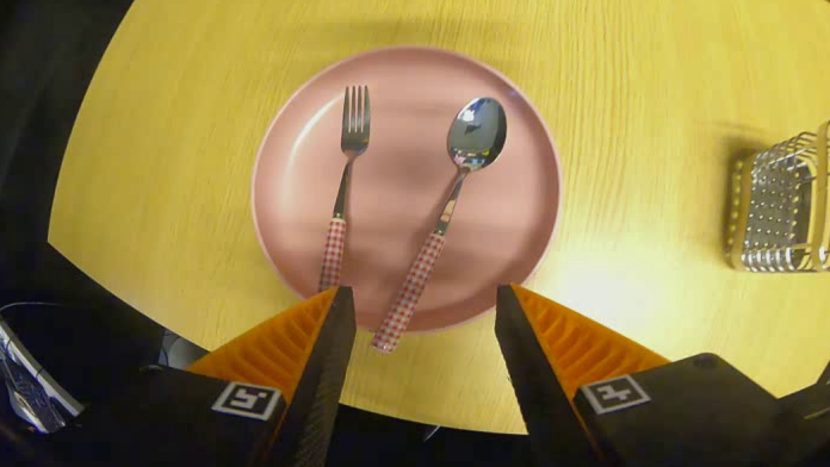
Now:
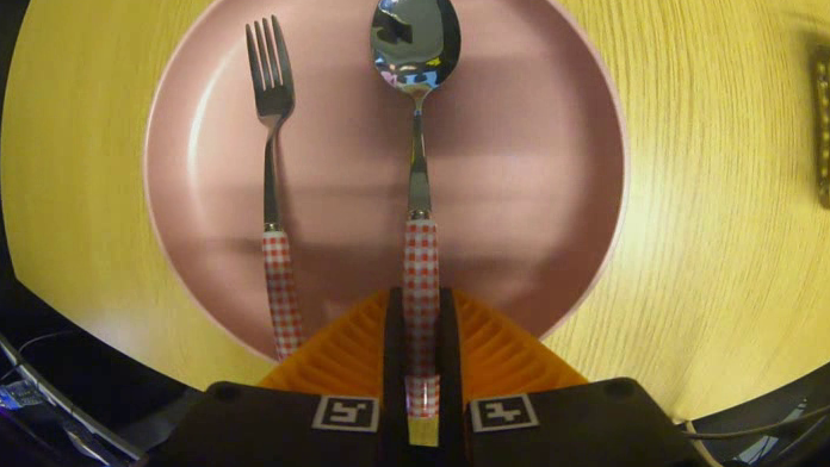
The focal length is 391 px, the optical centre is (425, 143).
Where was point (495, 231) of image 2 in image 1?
[475, 243]
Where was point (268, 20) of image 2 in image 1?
[362, 88]
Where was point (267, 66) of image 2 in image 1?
[355, 117]
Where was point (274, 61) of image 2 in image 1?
[360, 115]
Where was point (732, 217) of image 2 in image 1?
[643, 260]
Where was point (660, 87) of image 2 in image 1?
[598, 167]
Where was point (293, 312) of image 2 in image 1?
[336, 276]
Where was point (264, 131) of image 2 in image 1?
[344, 159]
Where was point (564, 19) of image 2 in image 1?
[538, 120]
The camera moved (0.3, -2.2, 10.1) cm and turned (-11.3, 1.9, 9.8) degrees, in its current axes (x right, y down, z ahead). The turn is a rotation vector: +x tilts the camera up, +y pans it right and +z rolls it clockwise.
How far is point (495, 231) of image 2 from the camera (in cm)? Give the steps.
Same point in image 1: (475, 243)
Lens distortion: too large to triangulate
Depth by eye: about 15.3 cm
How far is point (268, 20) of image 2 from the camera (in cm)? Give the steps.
Same point in image 1: (362, 88)
Lens distortion: too large to triangulate
Depth by eye: about 16.7 cm
